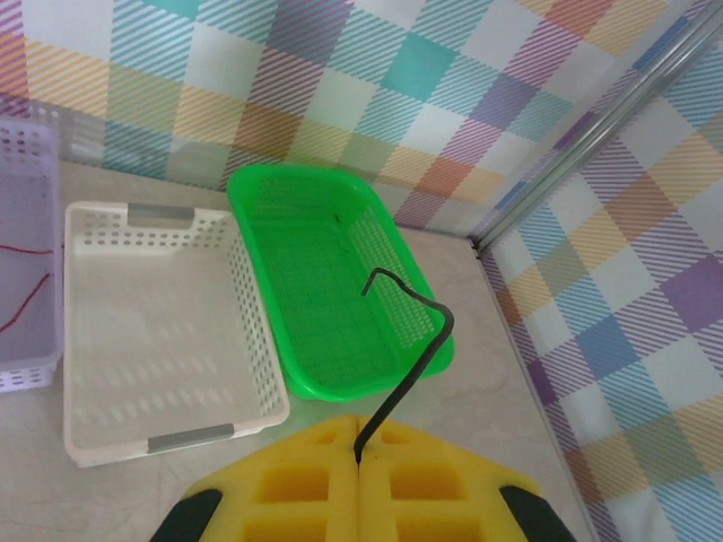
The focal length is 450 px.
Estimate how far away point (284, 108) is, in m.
0.660
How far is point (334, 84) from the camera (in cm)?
64.3
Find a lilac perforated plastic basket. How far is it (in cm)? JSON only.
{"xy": [31, 219], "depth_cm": 55.6}
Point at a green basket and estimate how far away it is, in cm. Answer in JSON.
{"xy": [318, 228], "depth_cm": 78.4}
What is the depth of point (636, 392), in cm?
71.8
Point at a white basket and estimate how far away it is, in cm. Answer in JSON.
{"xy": [172, 361], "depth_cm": 53.5}
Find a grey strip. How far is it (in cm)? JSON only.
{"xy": [172, 440], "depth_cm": 41.1}
